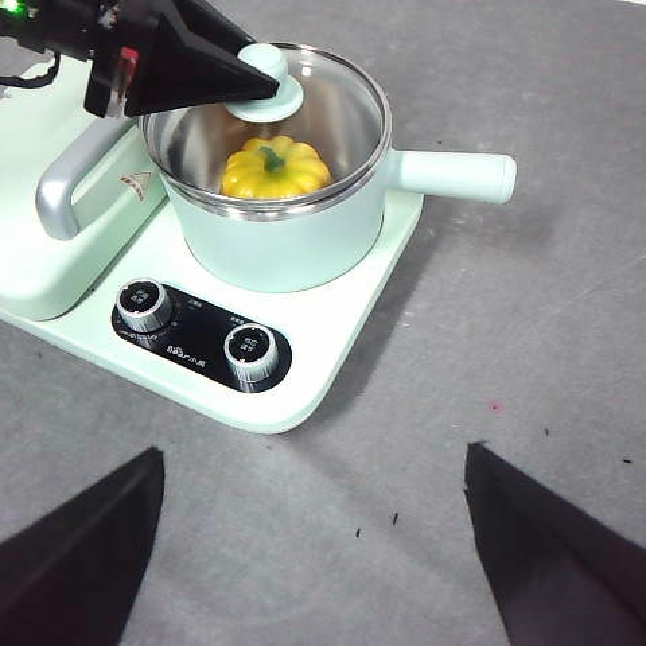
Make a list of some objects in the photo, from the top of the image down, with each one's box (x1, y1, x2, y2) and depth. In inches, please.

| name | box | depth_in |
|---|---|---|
| light green cooking pot | [140, 43, 515, 292] | 15.2 |
| yellow pumpkin | [221, 135, 332, 199] | 16.6 |

